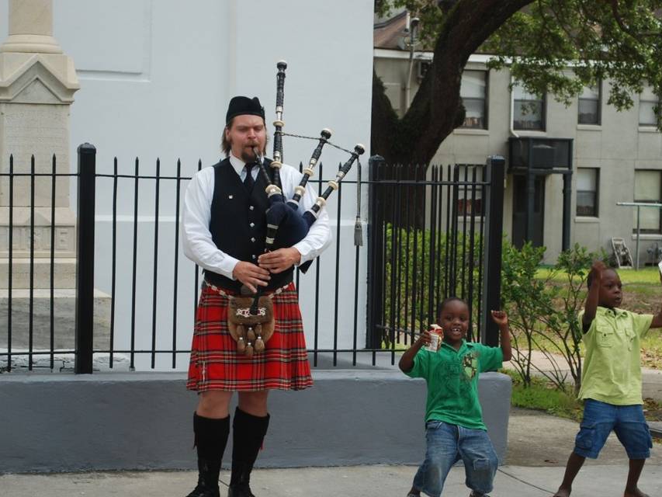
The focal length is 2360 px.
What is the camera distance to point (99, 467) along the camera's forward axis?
41.3 ft

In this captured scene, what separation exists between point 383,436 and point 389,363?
1.09 metres

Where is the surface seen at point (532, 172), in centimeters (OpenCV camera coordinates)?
(568, -216, 6677)

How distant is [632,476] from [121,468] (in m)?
2.74

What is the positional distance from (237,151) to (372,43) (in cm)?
912

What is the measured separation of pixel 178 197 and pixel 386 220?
6.04 ft

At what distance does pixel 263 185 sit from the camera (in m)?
10.8

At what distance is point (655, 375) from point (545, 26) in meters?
17.6

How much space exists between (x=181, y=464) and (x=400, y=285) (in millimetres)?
2626

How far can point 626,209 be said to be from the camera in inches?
2811

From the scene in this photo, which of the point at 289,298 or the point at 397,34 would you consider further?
the point at 397,34

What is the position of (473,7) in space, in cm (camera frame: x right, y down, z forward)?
(197, -334, 3279)

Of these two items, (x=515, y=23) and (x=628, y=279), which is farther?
(x=628, y=279)

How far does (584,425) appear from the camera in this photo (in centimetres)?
1175

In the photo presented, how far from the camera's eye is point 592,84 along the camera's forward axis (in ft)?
143

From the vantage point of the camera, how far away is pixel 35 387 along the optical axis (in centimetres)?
1232

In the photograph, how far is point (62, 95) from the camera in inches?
580

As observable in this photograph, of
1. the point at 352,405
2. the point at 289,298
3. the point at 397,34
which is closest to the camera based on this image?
the point at 289,298

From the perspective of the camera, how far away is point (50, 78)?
14650 mm

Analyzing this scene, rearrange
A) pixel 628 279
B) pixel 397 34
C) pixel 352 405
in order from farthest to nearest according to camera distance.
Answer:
pixel 397 34, pixel 628 279, pixel 352 405

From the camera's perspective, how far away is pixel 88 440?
1252cm

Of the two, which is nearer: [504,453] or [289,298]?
[289,298]

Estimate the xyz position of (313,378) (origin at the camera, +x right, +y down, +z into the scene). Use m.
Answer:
(-0.09, 0.72, 13.05)
